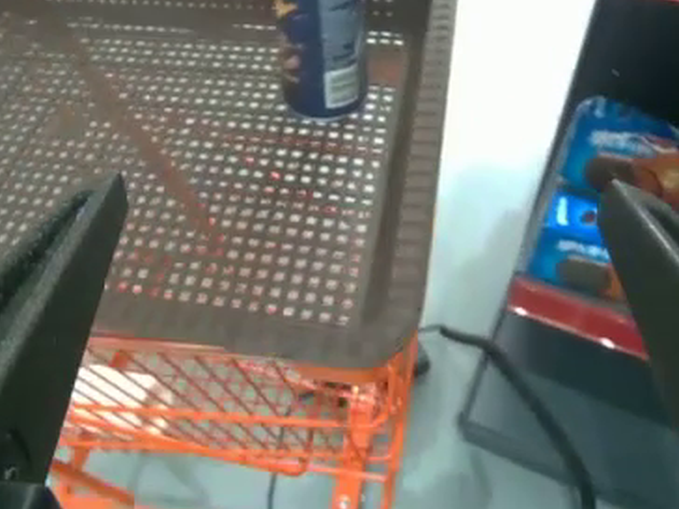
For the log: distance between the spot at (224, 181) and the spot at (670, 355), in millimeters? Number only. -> 355
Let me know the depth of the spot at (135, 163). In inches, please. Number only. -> 17.2
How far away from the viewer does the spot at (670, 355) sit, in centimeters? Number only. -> 10.3
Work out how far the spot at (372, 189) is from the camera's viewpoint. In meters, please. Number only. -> 0.417
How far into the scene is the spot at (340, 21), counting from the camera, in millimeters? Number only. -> 391
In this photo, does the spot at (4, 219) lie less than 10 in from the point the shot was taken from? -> no
